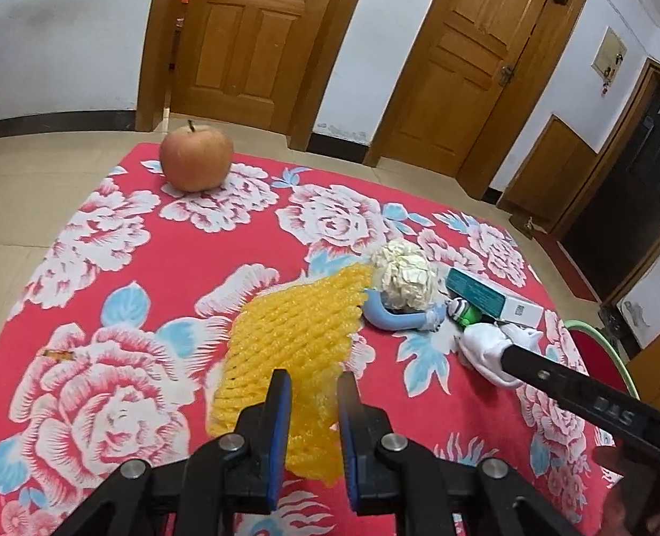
The distance separating the red flowered tablecloth at <119, 274> and the apple at <197, 159> is roughly 11.9 cm.
Of the red flowered tablecloth at <119, 274> and pixel <62, 407>, the one nearer the lens is pixel <62, 407>.
Comparing pixel <448, 70> with pixel <431, 242>, the object at greater depth is pixel <448, 70>.
Comparing the apple at <197, 159> with pixel <530, 108>, the object at greater depth is pixel <530, 108>.
